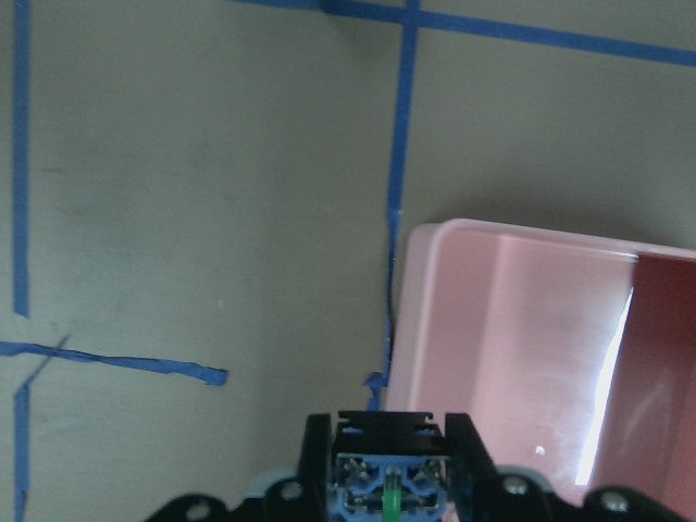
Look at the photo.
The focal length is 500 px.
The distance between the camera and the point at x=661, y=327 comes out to 36.6 centimeters.
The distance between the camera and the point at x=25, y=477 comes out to 35.1 centimeters.
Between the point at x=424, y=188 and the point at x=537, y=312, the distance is 12.1 centimeters.
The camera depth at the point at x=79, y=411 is 34.7 centimeters.
